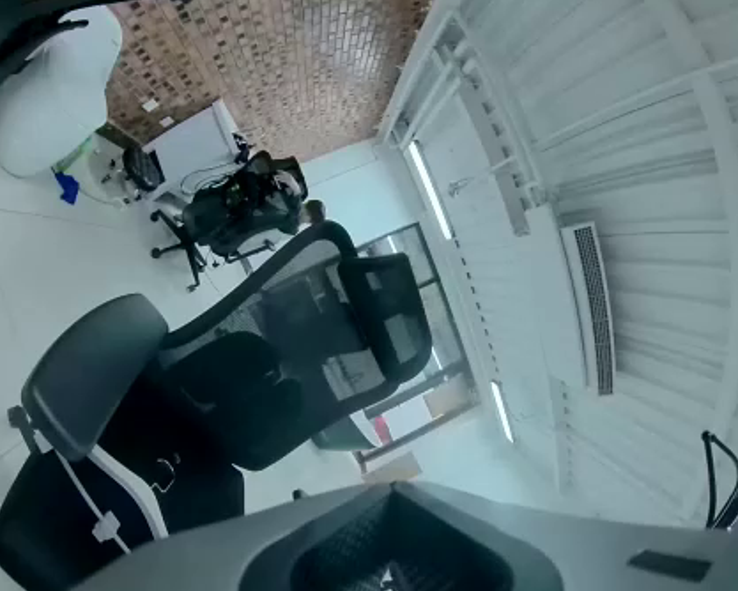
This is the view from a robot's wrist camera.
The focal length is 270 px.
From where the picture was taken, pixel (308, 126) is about 3.51 metres away.
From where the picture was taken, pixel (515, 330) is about 3.94 metres away.
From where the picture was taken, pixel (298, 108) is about 3.00 metres away.
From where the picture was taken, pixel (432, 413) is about 5.67 metres away.
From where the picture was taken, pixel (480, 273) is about 4.45 metres away.
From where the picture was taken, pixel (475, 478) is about 4.60 metres away.
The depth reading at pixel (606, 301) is 1.88 metres.
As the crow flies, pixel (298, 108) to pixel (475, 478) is 7.12 metres.
